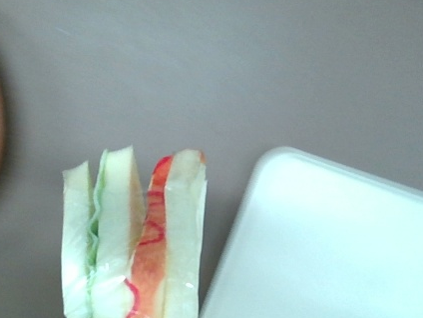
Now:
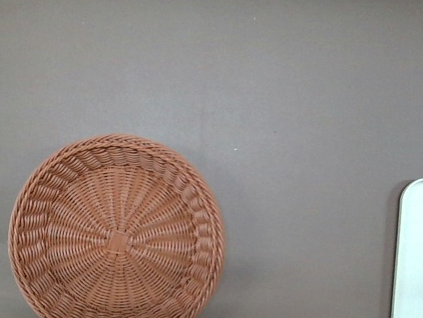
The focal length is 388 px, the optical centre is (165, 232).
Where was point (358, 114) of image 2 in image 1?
[240, 33]
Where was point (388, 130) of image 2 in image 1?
[272, 69]
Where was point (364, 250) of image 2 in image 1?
hidden
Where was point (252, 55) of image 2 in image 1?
out of view
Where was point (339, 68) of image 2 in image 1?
out of view
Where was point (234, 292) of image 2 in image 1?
[25, 219]
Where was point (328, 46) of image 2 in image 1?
out of view
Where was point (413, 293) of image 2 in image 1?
[239, 283]
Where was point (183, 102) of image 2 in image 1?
out of view
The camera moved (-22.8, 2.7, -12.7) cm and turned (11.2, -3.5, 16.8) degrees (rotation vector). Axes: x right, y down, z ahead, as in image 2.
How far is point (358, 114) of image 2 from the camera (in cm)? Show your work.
In image 1: (240, 33)
Lens distortion: small
With the camera's turn undone = (240, 33) rotated by (-11.2, 3.5, -16.8) degrees = (211, 104)
Parallax in x = 211 - 358 = -147 px
Pixels from centre = 211 - 165 = 46 px
Depth = (focal length * move right - pixels from centre * move ahead) / parallax = (388 * (-22.8) - 46 * (-12.7)) / (-147) = (-8846.4 - (-584.2)) / (-147) = -8262.2 / (-147) = 56.2 cm
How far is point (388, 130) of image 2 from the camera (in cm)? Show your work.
In image 1: (272, 69)
Lens distortion: small
With the camera's turn undone = (272, 69) rotated by (-11.2, 3.5, -16.8) degrees = (251, 124)
Parallax in x = 251 - 388 = -137 px
Pixels from centre = 251 - 165 = 86 px
Depth = (focal length * move right - pixels from centre * move ahead) / parallax = (388 * (-22.8) - 86 * (-12.7)) / (-137) = (-8846.4 - (-1092.2)) / (-137) = -7754.2 / (-137) = 56.6 cm
